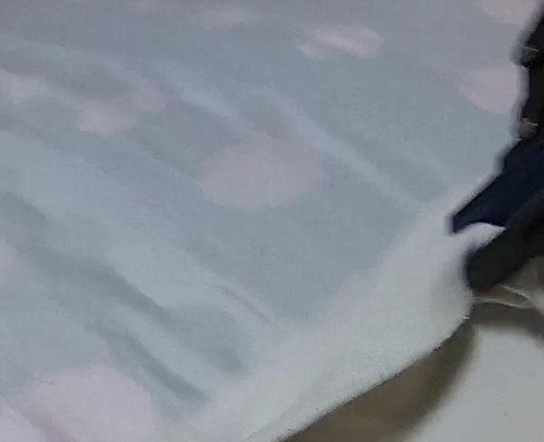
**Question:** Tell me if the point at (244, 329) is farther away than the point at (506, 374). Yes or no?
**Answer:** yes

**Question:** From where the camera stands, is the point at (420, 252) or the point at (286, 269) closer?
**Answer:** The point at (420, 252) is nearer the lens.

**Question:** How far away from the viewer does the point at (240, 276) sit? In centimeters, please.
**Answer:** Roughly 26.1 centimeters.

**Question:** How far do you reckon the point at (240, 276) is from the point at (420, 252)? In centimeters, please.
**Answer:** I get 7.8 centimeters.

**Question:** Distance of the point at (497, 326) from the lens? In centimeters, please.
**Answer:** Maybe 21.6 centimeters.

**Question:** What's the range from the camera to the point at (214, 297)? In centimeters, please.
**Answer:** Its depth is about 25.2 centimeters.

